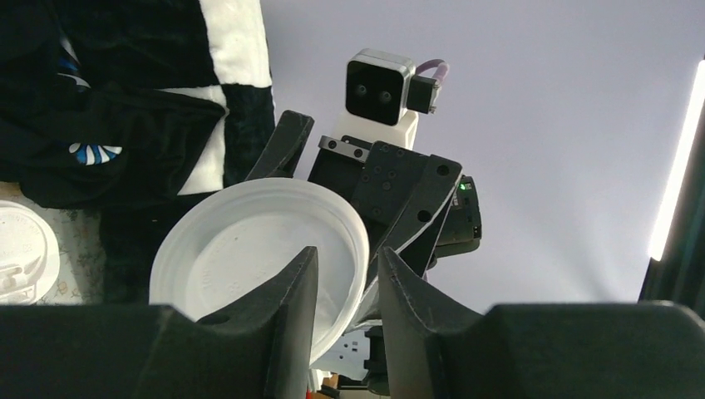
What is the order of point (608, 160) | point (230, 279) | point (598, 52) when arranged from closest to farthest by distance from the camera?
point (230, 279), point (598, 52), point (608, 160)

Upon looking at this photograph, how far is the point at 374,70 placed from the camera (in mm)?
232

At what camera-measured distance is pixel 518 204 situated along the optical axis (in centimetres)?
75.3

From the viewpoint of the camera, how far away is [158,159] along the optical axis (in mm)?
408

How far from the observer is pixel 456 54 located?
66.1 centimetres

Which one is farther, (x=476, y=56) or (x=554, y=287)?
(x=554, y=287)

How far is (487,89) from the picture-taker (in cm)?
67.8

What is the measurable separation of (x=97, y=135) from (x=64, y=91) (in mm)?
49

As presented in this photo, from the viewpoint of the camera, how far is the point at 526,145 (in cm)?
70.8

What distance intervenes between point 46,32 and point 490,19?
0.637m

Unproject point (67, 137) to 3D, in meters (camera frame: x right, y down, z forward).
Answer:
(-0.273, -0.063, 0.337)

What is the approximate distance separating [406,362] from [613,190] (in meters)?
0.835

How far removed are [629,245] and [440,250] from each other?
67.4 centimetres

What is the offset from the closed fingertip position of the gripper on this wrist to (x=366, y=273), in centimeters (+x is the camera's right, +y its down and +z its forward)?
(0.8, 1.3, 1.4)

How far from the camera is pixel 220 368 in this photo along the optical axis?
4.8 cm

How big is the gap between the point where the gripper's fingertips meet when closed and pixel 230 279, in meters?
0.059

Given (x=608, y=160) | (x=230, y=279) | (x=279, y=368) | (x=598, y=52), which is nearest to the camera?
(x=279, y=368)

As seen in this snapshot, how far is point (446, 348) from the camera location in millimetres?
48

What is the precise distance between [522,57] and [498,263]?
43.4 centimetres

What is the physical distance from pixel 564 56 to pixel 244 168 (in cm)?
59.8

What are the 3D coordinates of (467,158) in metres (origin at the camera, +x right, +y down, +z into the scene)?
(0.231, -0.092, 0.727)

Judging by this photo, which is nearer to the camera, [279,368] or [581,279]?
[279,368]

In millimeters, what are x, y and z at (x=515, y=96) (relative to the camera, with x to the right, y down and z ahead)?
(308, -205, 677)

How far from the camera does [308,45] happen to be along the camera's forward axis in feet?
2.226

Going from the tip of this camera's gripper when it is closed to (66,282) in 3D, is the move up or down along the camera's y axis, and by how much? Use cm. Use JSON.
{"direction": "down", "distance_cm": 7.4}

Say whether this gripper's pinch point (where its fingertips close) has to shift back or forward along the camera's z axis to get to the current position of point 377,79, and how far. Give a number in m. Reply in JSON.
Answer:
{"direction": "forward", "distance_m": 0.086}

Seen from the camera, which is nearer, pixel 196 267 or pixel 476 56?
pixel 196 267
